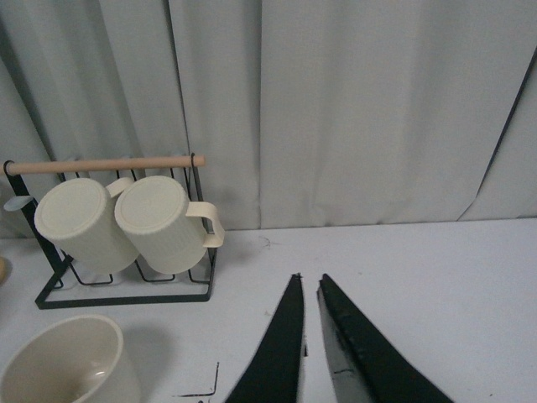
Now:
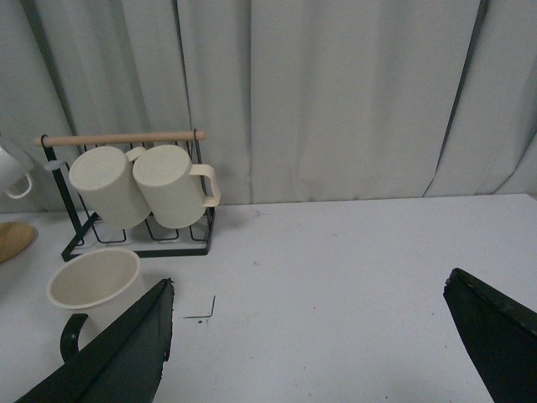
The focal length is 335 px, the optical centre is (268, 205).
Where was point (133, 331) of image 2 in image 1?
on the gripper
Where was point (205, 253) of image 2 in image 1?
[207, 298]
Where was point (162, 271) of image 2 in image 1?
[155, 324]
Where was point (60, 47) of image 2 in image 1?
[24, 51]
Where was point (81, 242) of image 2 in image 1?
[60, 284]
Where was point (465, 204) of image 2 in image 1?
[508, 230]
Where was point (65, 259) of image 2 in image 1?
[40, 308]
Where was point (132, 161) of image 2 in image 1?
[114, 197]
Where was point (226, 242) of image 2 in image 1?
[231, 282]
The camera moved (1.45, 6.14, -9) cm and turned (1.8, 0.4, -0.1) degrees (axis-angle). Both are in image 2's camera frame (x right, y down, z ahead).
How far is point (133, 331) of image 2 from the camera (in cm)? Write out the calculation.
In image 1: it moves with the camera, so can't triangulate
Depth: about 7.5 cm
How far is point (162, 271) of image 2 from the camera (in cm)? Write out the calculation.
In image 1: (155, 324)
Lens distortion: small
Corrected for the turn = (155, 324) rotated by (-1.8, -0.4, 0.1) degrees = (151, 336)
Disparity in y = 336 - 271 = 65 px
Pixels from centre = 336 - 205 = 131 px
Depth = (focal length * move down - pixels from centre * move ahead) / disparity = (335 * 6.14 - 131 * (-9)) / 65 = (2056.9 - (-1179)) / 65 = 3235.9 / 65 = 49.8 cm
